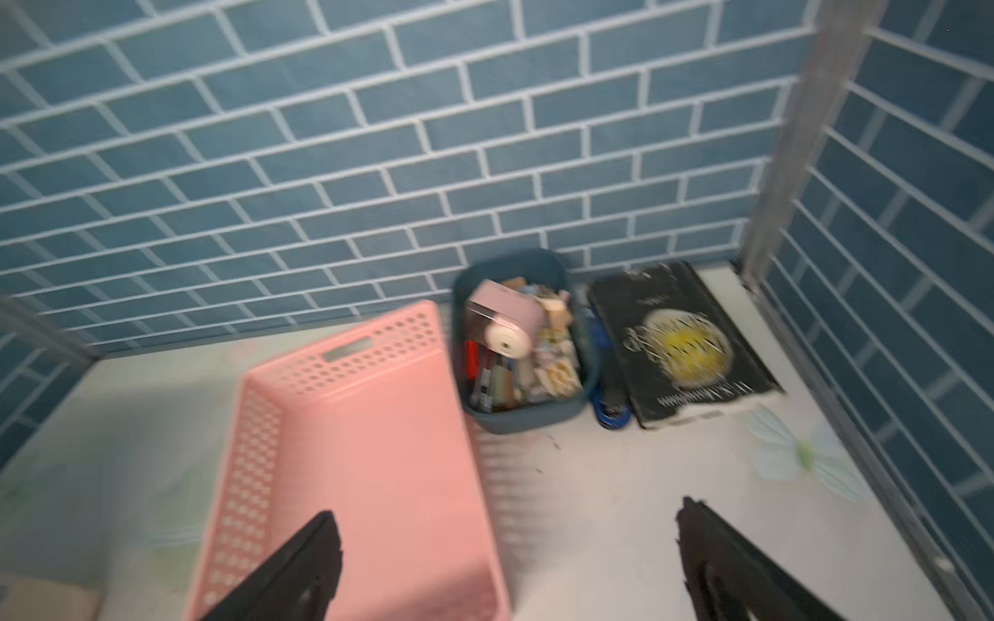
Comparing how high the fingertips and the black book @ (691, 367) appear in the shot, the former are lower.
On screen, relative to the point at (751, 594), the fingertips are higher.
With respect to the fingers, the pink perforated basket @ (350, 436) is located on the left.
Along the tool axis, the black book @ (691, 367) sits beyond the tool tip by 28.2 cm.
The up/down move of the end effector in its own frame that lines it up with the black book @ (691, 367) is 14.3 cm down.
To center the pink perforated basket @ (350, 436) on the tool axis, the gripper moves 19.6 cm to the left and 23.9 cm down.
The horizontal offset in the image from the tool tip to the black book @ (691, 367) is 22.2 cm to the right.
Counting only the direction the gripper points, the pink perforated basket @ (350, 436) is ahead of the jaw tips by 27.5 cm.
